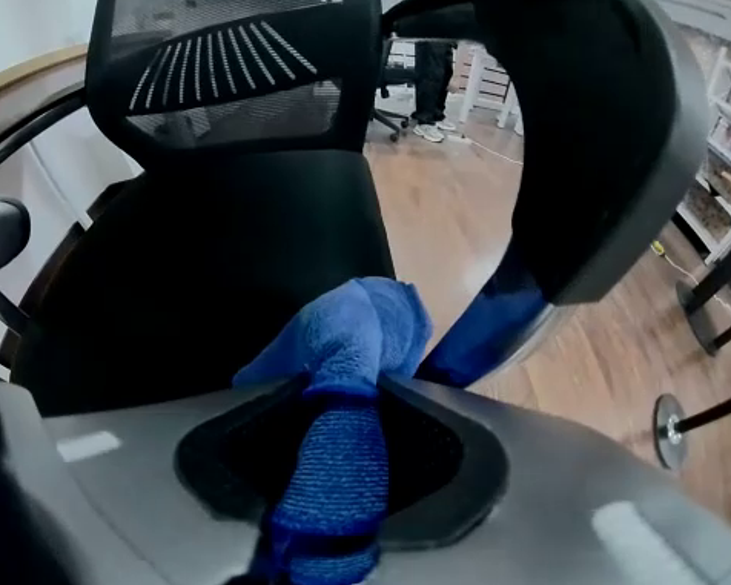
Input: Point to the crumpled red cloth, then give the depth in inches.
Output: I don't see any crumpled red cloth in this image.
Input: Where in the image can you see the cloth?
Output: (x=343, y=332)
